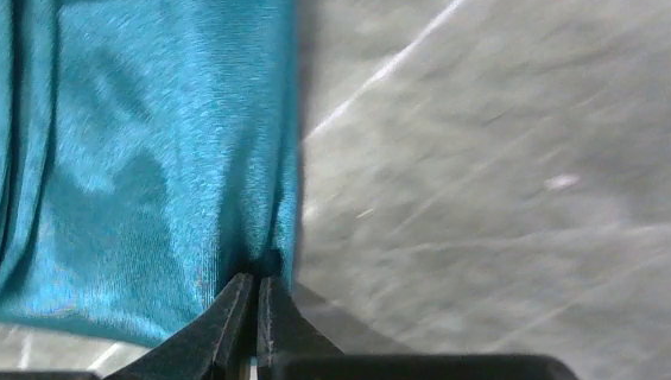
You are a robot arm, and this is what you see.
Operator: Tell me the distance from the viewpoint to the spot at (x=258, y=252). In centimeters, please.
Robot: About 14.6 centimeters
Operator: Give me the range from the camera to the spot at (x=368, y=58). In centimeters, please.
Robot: About 13.5 centimeters
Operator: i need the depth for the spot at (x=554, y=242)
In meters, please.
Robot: About 0.134 meters
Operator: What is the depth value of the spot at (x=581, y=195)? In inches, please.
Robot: About 5.1 inches
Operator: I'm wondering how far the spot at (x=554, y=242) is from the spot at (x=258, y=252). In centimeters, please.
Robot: About 7.7 centimeters
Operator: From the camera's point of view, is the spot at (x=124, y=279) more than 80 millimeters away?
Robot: Yes
